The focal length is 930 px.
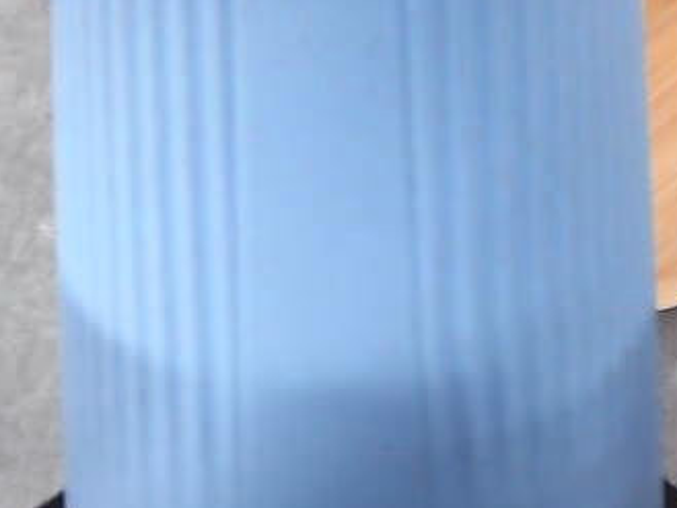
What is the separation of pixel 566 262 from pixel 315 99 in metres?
0.025

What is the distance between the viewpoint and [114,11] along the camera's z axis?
0.261ft

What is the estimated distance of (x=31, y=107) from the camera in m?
0.344

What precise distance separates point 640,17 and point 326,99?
0.116ft

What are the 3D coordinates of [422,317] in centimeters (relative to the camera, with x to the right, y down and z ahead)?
(0.7, 0.5, 7.2)

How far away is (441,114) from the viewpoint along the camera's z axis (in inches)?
2.90

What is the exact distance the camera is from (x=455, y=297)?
0.073 m

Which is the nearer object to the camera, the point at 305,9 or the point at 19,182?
the point at 305,9

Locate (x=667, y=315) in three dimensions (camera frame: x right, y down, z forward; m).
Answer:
(0.084, 0.016, 0.236)

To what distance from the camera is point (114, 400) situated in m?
0.079

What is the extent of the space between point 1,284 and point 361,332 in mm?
297

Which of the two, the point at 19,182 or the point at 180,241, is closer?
the point at 180,241

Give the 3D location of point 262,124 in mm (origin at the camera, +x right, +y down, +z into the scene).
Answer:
(-6, -10, 74)

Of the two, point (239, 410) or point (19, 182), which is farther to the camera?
point (19, 182)

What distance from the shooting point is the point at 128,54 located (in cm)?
7.9

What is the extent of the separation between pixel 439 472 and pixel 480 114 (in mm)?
29

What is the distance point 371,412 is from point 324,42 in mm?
29

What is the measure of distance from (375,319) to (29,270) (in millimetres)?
287

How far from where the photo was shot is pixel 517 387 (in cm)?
7.4

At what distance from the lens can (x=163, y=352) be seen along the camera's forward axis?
0.076 m

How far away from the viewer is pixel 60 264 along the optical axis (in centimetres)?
8.7
